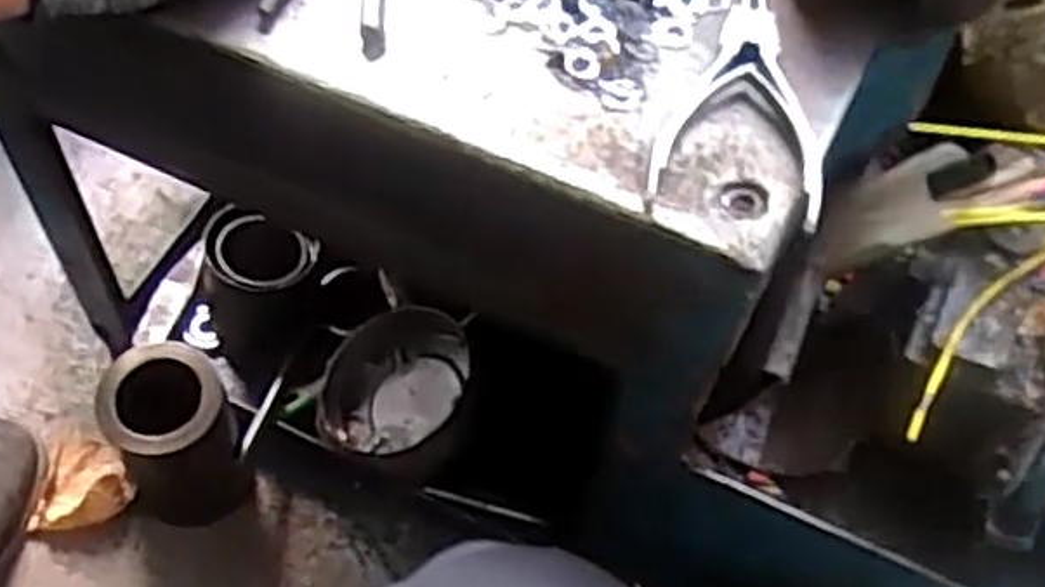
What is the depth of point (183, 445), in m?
0.788
